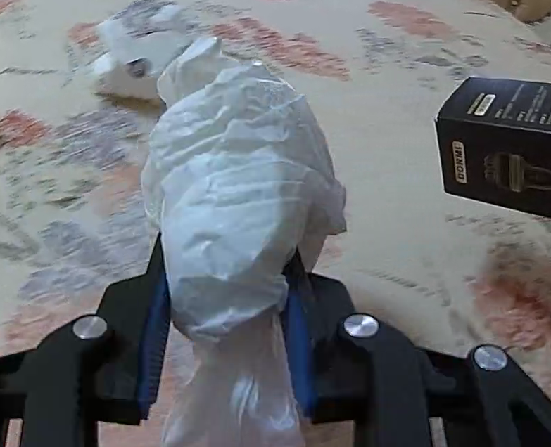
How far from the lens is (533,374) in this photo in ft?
0.576

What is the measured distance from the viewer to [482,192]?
0.159m

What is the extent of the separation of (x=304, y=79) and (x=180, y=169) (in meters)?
0.260

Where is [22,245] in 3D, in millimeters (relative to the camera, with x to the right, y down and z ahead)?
(-132, 17, 202)

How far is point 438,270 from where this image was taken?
216 mm

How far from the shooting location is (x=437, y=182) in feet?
0.856

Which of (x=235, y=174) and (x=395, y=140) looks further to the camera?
(x=395, y=140)

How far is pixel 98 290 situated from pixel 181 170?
122 millimetres

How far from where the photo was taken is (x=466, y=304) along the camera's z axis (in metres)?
0.203

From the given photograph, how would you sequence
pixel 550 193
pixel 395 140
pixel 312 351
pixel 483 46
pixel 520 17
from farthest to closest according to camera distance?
1. pixel 520 17
2. pixel 483 46
3. pixel 395 140
4. pixel 550 193
5. pixel 312 351

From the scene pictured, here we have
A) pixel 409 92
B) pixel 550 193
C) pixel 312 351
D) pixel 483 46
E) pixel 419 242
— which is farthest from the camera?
pixel 483 46

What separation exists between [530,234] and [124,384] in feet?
0.811

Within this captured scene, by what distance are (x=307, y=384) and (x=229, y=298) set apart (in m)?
0.029

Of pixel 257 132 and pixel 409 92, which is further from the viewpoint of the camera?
pixel 409 92

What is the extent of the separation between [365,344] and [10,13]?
53.6 centimetres

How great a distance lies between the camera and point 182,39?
0.262 m

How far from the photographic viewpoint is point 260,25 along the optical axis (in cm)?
39.9

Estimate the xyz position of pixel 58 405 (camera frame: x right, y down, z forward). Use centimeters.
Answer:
(-3.2, 3.0, 5.7)

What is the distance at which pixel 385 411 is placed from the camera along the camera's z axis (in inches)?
2.47

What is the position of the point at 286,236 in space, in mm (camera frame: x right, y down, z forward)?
(3, 3, 97)

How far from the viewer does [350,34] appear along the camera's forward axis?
0.398 meters

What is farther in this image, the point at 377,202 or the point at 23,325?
the point at 377,202

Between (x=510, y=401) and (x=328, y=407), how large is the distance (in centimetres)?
3.2
